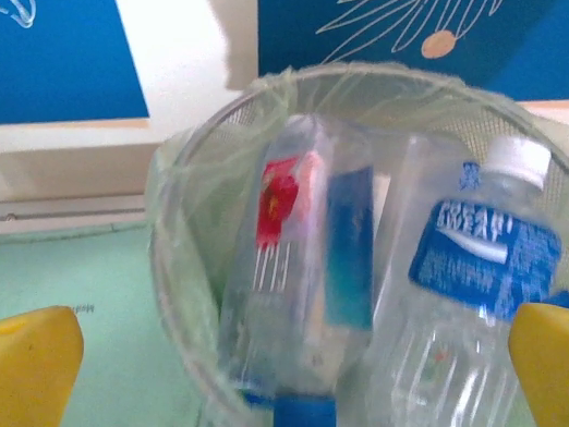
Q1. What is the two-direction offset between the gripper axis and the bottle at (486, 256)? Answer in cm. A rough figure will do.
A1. 9 centimetres right and 5 centimetres down

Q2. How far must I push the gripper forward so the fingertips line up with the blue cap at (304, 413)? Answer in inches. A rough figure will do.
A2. Approx. 2 inches

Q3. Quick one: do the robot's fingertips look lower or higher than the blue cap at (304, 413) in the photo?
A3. Higher

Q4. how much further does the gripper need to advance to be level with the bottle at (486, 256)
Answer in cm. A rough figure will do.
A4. Approx. 9 centimetres

